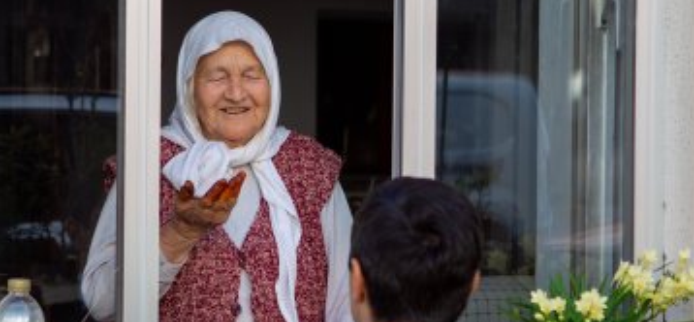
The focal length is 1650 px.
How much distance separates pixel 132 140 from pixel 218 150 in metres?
0.39

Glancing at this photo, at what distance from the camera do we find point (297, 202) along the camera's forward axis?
3.80 metres

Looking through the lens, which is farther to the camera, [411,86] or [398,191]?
[411,86]

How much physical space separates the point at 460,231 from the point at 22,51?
1991mm

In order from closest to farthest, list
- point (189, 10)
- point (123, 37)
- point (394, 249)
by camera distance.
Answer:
point (394, 249)
point (123, 37)
point (189, 10)

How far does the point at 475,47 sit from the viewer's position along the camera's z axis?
377cm

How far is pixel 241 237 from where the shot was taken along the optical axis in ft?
12.2

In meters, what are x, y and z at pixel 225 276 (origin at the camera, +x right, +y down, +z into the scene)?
(-0.27, 0.26, 3.67)

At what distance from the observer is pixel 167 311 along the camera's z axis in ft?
11.9

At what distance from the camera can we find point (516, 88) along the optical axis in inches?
152

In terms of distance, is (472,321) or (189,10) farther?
(189,10)

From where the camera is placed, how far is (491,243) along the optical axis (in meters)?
3.85

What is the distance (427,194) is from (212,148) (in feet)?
5.80

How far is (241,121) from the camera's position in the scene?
12.4 ft

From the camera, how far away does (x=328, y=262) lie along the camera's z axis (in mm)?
3795

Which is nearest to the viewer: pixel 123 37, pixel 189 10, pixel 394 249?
pixel 394 249

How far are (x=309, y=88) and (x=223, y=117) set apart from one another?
4.67 m

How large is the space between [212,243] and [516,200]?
2.37 feet

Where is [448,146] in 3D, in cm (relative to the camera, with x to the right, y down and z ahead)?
(23, -3, 373)

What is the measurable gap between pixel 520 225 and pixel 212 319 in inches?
29.9

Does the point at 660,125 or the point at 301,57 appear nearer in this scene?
the point at 660,125

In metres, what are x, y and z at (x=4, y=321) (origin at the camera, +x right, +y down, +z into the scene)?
(-0.68, 0.32, 3.27)

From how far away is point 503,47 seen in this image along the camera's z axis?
3.85 meters
